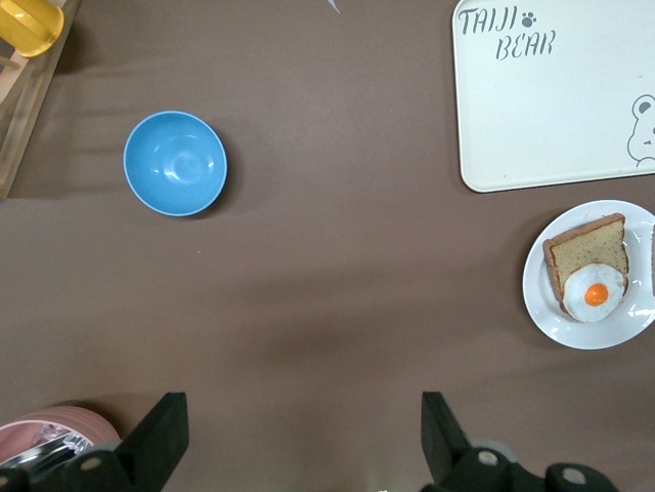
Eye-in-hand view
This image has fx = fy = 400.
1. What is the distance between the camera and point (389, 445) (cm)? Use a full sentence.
From where the picture was taken, point (389, 445) is about 64.5 cm away.
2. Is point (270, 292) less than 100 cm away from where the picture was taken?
Yes.
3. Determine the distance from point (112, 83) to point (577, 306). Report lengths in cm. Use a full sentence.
The distance of point (112, 83) from point (577, 306) is about 73.9 cm.
